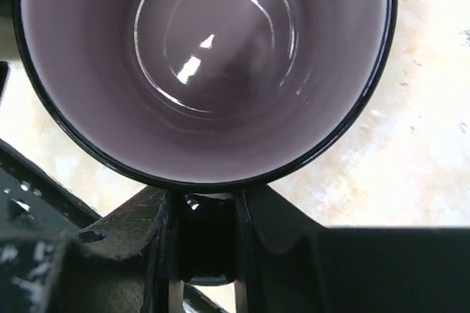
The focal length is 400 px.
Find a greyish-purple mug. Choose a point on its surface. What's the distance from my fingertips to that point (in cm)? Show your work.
Where the fingertips would meet: at (212, 158), depth: about 14.9 cm
Greyish-purple mug: at (204, 16), depth: about 14.2 cm
Forward = object depth - fingertip depth = 14.2 - 14.9 = -0.7 cm
Right of the fingertips: about -0.3 cm
Down from the fingertips: about -5.2 cm
Straight-line distance = sqrt(forward^2 + right^2 + down^2) = sqrt((-0.7)^2 + (-0.3)^2 + (-5.2)^2) = 5.3 cm
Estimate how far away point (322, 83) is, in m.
0.113
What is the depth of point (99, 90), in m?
0.114
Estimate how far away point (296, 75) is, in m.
0.134
